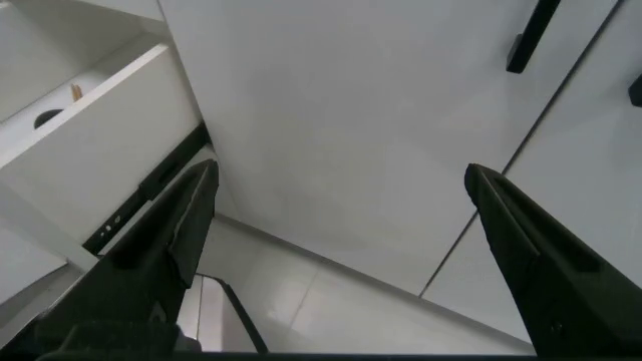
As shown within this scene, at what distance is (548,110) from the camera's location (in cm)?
27.2

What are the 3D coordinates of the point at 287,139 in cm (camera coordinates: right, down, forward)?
(-4.4, -5.3, 45.7)

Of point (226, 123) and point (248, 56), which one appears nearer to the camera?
point (248, 56)

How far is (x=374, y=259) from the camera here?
582mm

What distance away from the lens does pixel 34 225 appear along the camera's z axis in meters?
0.350

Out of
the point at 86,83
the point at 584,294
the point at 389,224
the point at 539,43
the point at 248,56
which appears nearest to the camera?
the point at 584,294

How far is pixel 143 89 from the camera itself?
16.40 inches

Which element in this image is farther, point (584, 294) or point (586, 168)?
point (586, 168)

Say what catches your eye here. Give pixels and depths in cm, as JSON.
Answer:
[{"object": "door", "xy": [381, 150], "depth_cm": 38.9}]

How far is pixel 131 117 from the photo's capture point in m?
0.414

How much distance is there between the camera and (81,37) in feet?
2.021

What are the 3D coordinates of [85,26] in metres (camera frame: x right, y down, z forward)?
(-0.442, -0.288, 0.618)

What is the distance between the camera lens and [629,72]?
23.0cm

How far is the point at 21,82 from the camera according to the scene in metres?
0.553

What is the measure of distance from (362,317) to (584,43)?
1.973 ft

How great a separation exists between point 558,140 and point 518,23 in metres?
0.114

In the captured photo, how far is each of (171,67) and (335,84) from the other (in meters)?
0.242

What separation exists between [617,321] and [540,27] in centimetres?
22.1
